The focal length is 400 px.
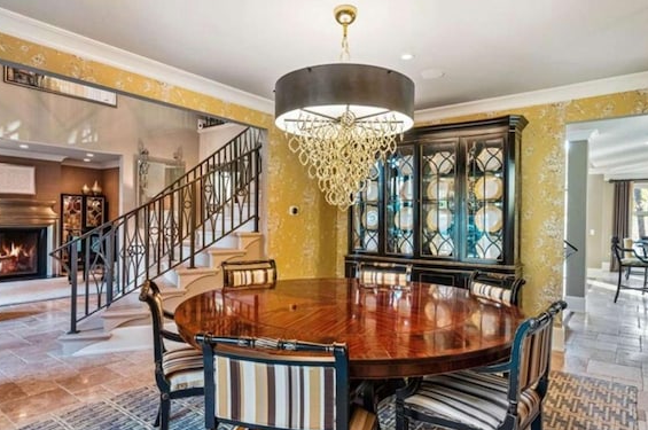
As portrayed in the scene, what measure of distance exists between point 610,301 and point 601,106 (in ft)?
13.2

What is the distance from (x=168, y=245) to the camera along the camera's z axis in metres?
4.96

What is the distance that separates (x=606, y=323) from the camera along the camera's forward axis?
4875mm

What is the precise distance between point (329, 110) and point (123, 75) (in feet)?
6.28

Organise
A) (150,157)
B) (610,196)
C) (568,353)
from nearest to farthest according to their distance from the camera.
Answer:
(568,353)
(150,157)
(610,196)

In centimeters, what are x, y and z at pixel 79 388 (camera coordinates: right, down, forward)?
(-181, 129, 298)

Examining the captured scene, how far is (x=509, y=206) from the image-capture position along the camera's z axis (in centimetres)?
374

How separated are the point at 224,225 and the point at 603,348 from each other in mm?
4372

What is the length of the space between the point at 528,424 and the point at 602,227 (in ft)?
34.5

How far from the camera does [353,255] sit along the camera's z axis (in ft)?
15.6

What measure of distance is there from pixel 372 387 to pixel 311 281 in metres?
1.35

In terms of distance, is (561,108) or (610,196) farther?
(610,196)

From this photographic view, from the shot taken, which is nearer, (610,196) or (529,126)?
(529,126)

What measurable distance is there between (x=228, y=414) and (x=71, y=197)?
350 inches

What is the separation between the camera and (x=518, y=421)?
1570 mm

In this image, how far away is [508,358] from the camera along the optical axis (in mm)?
1606

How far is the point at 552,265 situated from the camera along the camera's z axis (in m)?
3.90

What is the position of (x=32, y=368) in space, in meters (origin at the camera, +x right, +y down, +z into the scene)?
(-2.44, 1.29, 3.36)

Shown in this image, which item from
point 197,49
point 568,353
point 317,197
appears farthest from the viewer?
point 317,197

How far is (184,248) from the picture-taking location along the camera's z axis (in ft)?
16.3

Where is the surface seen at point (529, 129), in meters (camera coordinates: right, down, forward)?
(2.08, -0.87, 4.03)

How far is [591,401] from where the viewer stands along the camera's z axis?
107 inches
